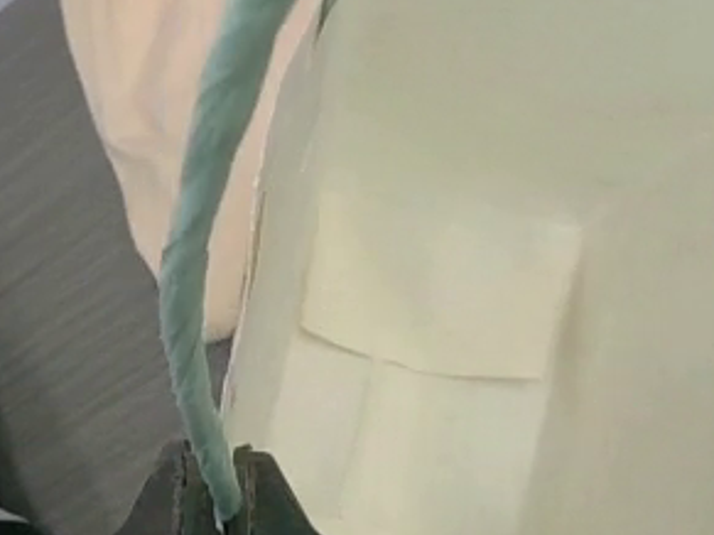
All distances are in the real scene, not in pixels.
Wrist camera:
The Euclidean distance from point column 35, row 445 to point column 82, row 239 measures 4.8 inches.
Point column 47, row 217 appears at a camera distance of 22.1 inches.
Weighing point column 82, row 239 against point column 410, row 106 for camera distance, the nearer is point column 410, row 106.
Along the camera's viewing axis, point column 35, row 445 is 20.2 inches out.
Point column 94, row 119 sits 22.5 inches from the camera.
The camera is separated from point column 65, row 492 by 19.6 inches.
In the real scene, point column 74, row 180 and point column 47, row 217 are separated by 1.1 inches, point to point.
